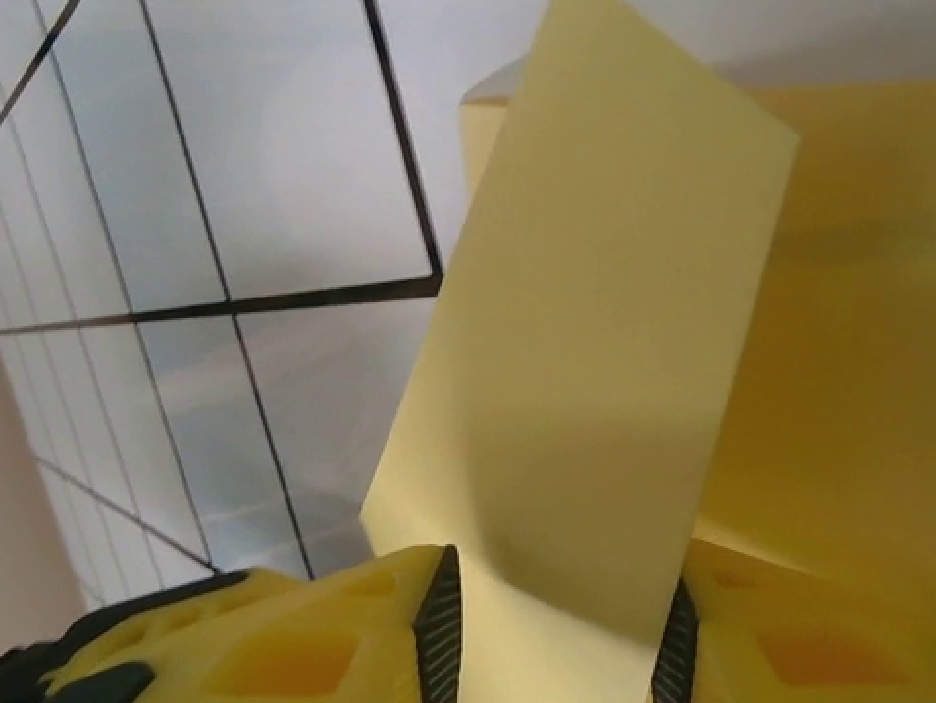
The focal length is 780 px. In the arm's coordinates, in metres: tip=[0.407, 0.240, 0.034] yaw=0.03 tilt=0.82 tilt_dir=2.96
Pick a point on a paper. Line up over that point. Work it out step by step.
Paper: at (558, 429)
Where the gripper would land: (554, 581)
Gap right in the image ≈ 0.001 m
Gap up in the image ≈ 0.021 m
Image right, in the arm's axes = (cos(yaw), sin(yaw)) = (cos(0.03), sin(0.03)) = (1.000, 0.030)
Image up, in the arm's axes = (-sin(yaw), cos(yaw)) = (-0.030, 1.000)
Move = gap right × image right + gap up × image up = 0.001 × (1.000, 0.030) + 0.021 × (-0.030, 1.000) = (0.000, 0.021) m
New position = tip + move = (0.407, 0.240) + (0.000, 0.021) = (0.407, 0.261) m
Length of the move = √(0.000² + 0.021²) = 0.021 m
Lined up to begin with (within 0.02 m)? 0.021 ≥ 0.02, so no
